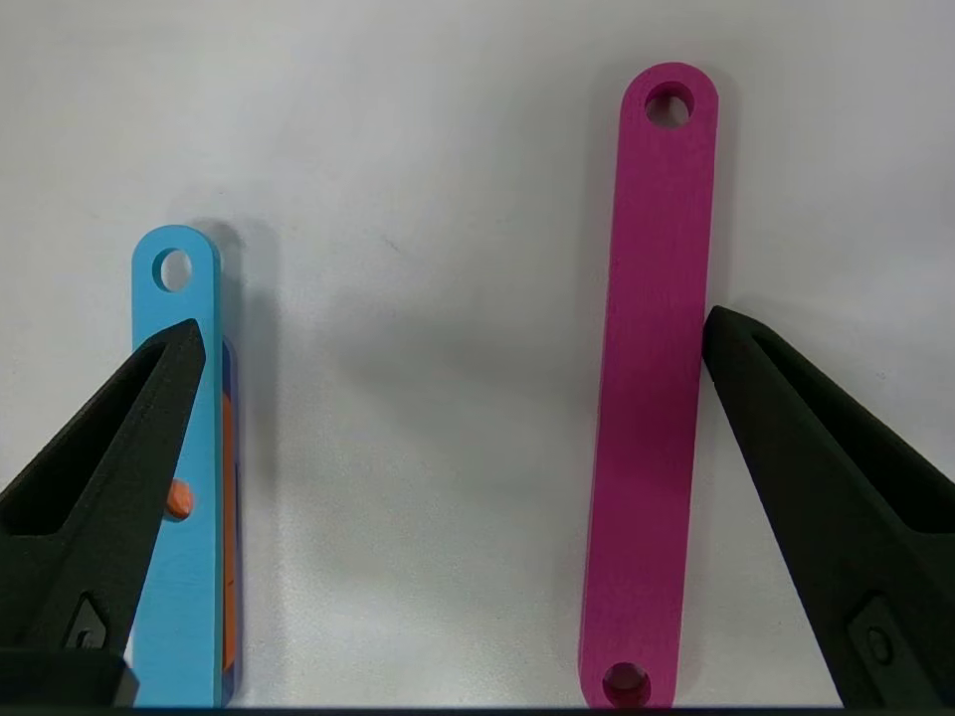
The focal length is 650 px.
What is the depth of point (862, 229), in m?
0.122
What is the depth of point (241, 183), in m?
0.150
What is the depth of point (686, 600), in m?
0.127
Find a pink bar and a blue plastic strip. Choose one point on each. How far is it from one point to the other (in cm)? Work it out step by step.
Pink bar: at (650, 374), depth ~ 12.3 cm
Blue plastic strip: at (177, 654), depth ~ 13.8 cm
Gap in the image plane ~ 11.2 cm
Depth gap = 13.8 - 12.3 = 1.5 cm
Straight-line distance = sqrt(gap in the image plane**2 + depth gap**2) = sqrt(11.2**2 + 1.5**2) = 11.3 cm
